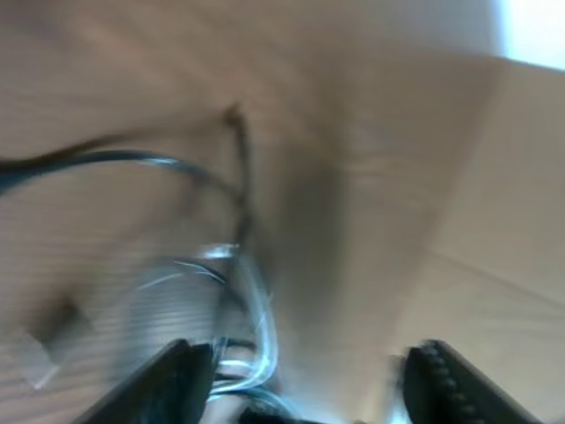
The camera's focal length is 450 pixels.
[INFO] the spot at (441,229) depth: 89 cm
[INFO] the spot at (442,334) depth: 88 cm
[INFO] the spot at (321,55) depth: 33 cm
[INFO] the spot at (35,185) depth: 19 cm
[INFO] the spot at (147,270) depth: 26 cm
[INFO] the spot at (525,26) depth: 72 cm
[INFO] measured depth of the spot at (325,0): 31 cm
